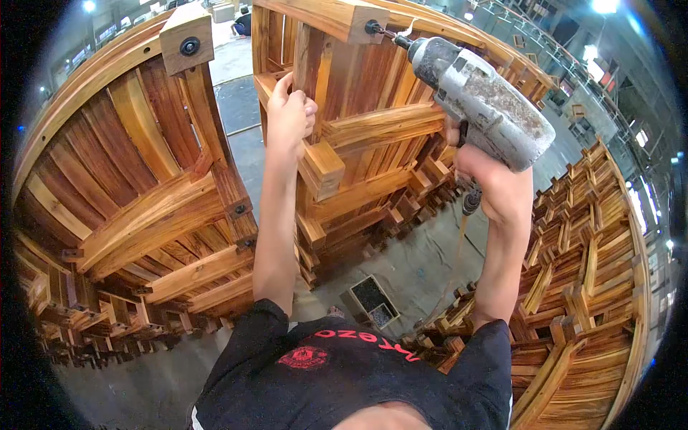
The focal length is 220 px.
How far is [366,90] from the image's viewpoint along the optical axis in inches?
15.91

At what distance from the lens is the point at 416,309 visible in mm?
1383

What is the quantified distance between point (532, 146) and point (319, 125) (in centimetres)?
32.1

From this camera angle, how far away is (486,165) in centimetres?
14.7

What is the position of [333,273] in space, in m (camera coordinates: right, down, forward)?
(-0.108, 0.419, 1.405)

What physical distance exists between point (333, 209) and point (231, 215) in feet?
1.393

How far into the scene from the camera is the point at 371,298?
4.620 ft

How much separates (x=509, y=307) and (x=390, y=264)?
1.331 meters

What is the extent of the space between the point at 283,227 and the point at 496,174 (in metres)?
0.264

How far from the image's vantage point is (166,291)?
17.21 inches

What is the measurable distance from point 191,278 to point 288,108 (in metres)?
0.550

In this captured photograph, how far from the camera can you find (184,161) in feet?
0.963

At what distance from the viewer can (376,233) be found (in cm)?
137.8

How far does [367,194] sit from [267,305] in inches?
21.56

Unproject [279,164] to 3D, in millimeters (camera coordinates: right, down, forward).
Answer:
(-86, -55, 257)

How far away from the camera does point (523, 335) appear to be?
0.586 meters

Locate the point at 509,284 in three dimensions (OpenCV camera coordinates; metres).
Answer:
(0.226, 0.107, 0.238)

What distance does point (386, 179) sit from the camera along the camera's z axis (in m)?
0.795
